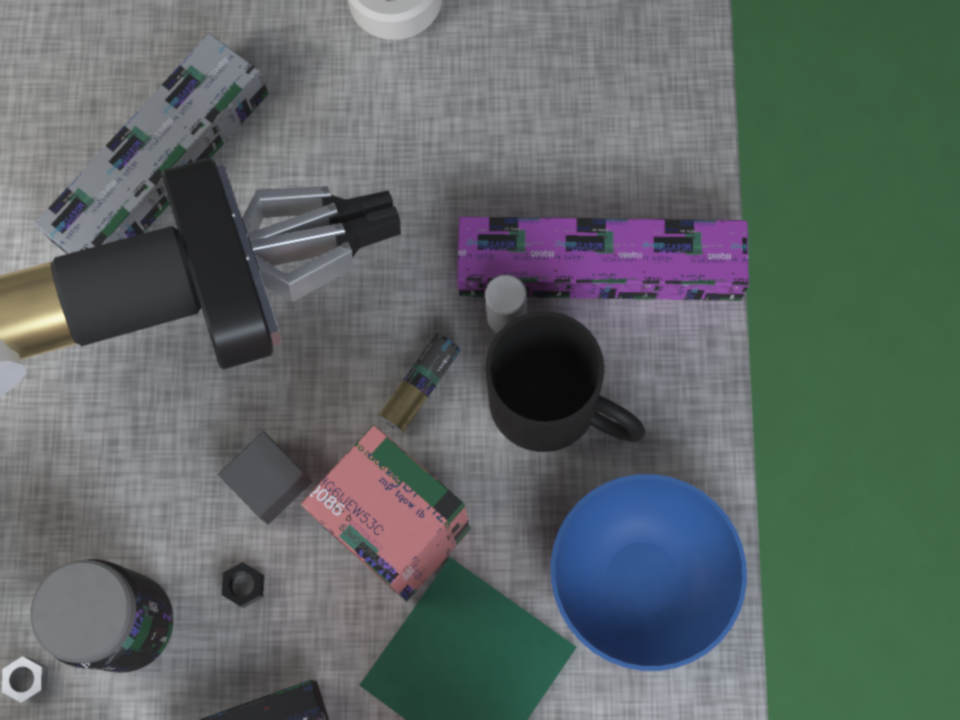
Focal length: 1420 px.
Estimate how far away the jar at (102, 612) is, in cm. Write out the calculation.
True size ≈ 6.6 cm
Edge pixels: (95, 669), (109, 562)
Apparent size = √((109 − 95)² + (669 − 562)²) = 108 px
Distance = focal length × true size ÷ apparent size = 1420 × 6.6 ÷ 108 = 86.8 cm
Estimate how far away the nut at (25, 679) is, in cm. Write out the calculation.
True size ≈ 2.9 cm
Edge pixels: (25, 657), (25, 702)
Apparent size = 702 − 657 = 45 px
Distance = focal length × true size ÷ apparent size = 1420 × 2.9 ÷ 45 = 91.5 cm
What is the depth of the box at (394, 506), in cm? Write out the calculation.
True size ≈ 6.6 cm
Edge pixels: (353, 553), (427, 471)
Apparent size = √((427 − 353)² + (553 − 471)²) = 110 px
Distance = focal length × true size ÷ apparent size = 1420 × 6.6 ÷ 110 = 85.2 cm
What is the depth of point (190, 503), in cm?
97.0
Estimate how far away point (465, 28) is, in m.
1.053
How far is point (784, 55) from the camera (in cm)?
203.0
